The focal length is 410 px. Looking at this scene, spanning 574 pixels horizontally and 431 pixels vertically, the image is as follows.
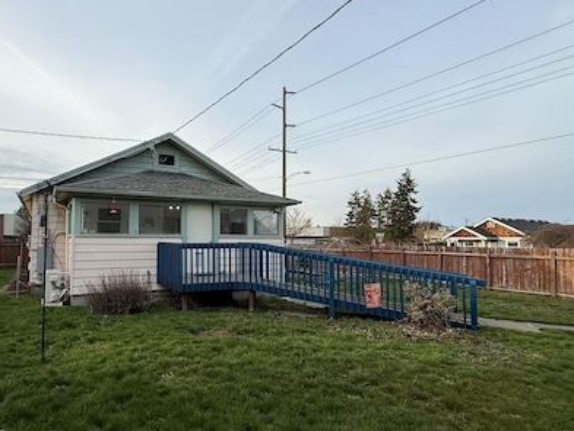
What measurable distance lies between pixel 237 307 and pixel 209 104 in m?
6.62

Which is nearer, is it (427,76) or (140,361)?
(140,361)

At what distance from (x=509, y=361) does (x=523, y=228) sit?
152ft

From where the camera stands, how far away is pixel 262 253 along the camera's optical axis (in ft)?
31.6

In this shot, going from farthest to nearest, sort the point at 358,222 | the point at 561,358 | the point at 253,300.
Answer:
the point at 358,222, the point at 253,300, the point at 561,358

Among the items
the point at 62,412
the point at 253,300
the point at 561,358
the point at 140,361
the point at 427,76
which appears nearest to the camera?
the point at 62,412

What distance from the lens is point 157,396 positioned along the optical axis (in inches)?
160

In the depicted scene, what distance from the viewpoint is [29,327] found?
22.2ft

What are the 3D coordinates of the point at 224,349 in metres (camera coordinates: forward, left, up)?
(5.78, 0.94, -1.95)

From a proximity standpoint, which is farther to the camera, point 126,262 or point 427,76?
point 427,76

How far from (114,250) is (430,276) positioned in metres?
7.13

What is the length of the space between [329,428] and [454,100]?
1961 cm

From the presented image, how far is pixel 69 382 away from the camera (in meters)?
4.32

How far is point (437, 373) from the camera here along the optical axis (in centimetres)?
522

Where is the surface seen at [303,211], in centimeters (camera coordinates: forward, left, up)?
(4797, -144, 46)

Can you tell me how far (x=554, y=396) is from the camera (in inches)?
191

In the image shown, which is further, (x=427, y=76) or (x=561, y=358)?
(x=427, y=76)

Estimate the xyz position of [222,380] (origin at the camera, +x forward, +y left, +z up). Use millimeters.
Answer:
(4592, 766, -1899)

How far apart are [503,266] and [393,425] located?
13.7 metres

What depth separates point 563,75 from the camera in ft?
57.1

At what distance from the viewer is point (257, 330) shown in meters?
7.12

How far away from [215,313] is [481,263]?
11620 millimetres

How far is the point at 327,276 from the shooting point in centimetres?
912
